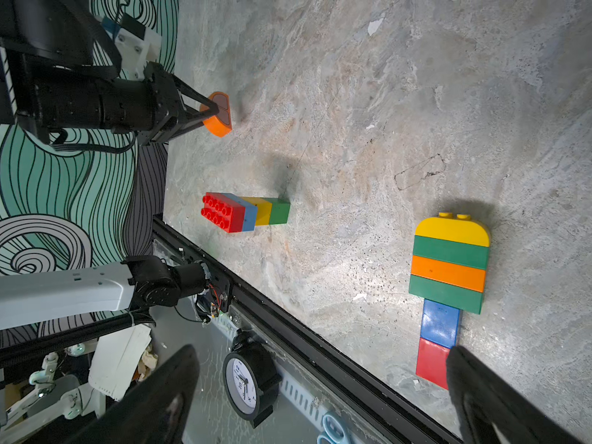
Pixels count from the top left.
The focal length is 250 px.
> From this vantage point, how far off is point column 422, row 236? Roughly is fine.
Close to 24 centimetres.
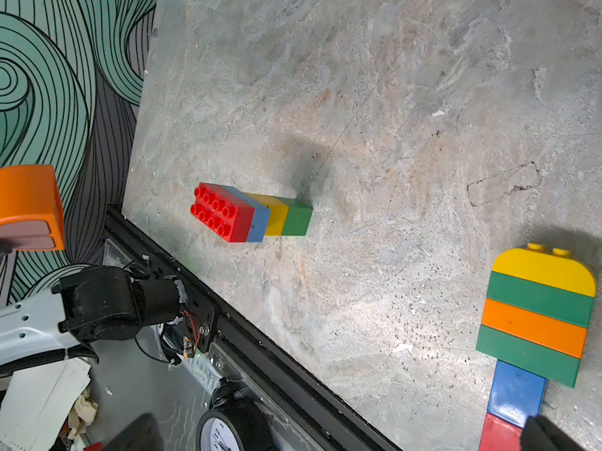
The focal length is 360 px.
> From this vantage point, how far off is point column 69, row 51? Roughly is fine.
Close to 66 centimetres.
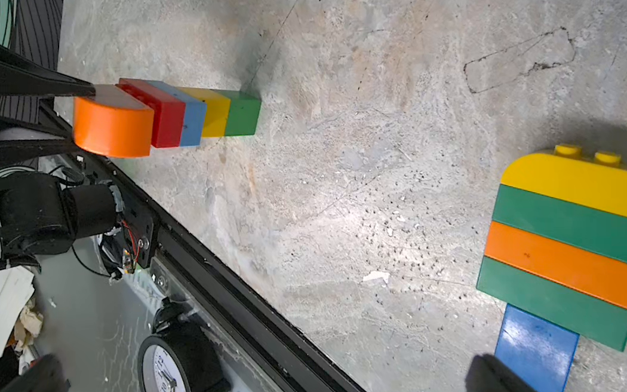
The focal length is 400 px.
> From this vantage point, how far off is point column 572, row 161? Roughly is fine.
Close to 21 centimetres.
